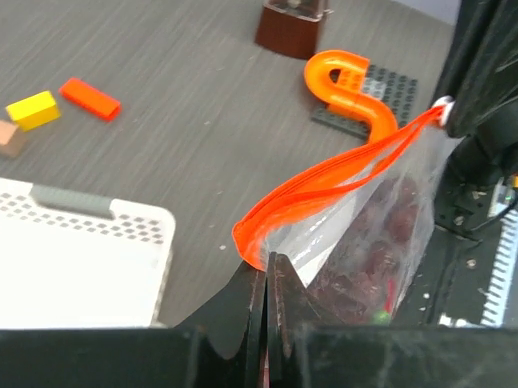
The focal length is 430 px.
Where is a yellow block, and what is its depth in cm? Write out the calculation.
Position in the image: (34, 111)
Edge pixels: (12, 120), (56, 102)
Span in pixels = √((56 − 12)² + (120 − 102)²) = 48 px
Real span ≈ 5.5 cm
Distance from the camera = focal length × real span ÷ span in pixels = 430 × 5.5 ÷ 48 = 49.3 cm
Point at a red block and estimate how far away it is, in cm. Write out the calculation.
Position in the image: (76, 89)
Edge pixels: (65, 84), (117, 114)
Span in pixels = √((117 − 65)² + (114 − 84)²) = 60 px
Real span ≈ 8.1 cm
Distance from the camera = focal length × real span ÷ span in pixels = 430 × 8.1 ÷ 60 = 58.0 cm
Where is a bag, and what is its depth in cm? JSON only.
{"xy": [344, 218], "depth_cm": 17.9}
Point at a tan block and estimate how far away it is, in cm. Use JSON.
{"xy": [5, 139], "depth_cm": 49.5}
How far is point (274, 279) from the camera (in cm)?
11.2
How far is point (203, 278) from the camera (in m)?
0.48
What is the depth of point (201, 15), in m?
0.65
